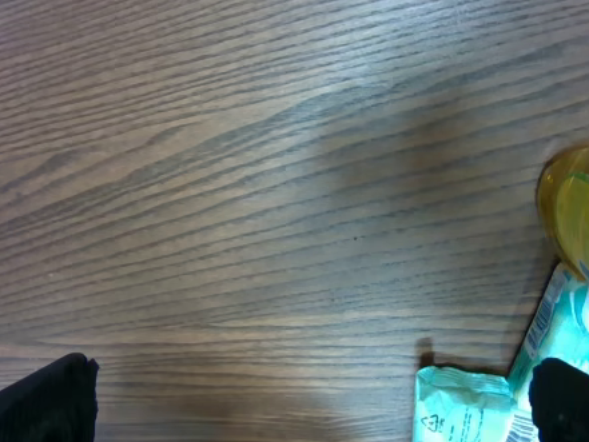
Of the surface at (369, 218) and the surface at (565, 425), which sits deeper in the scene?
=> surface at (369, 218)
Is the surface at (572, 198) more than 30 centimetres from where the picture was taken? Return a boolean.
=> False
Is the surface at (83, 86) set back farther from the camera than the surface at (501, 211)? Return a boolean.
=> True
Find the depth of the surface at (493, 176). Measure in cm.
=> 20.2
